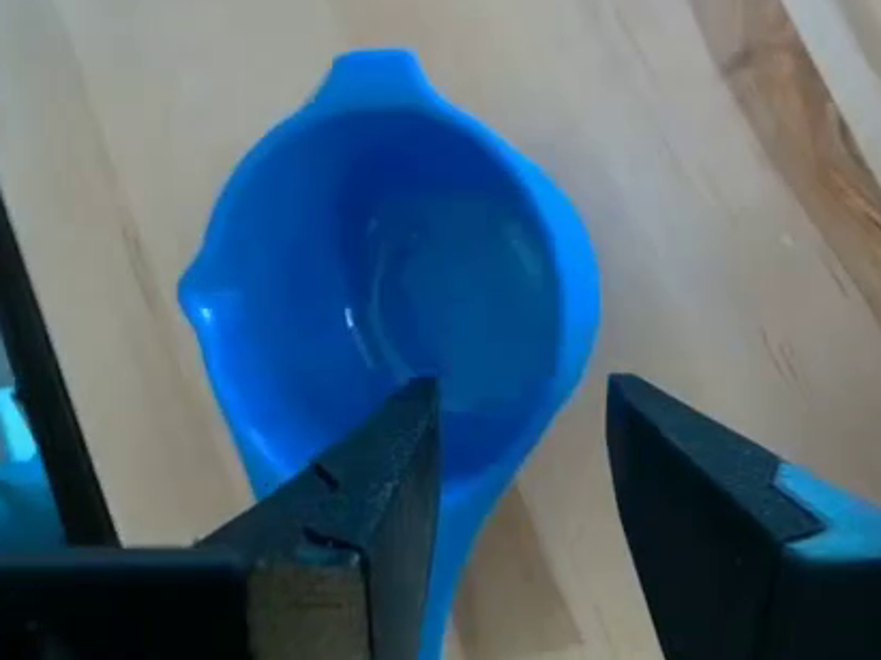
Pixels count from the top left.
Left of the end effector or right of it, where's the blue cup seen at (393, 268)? left
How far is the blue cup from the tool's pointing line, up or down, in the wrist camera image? 1 mm up
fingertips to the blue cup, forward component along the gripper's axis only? roughly 60 mm
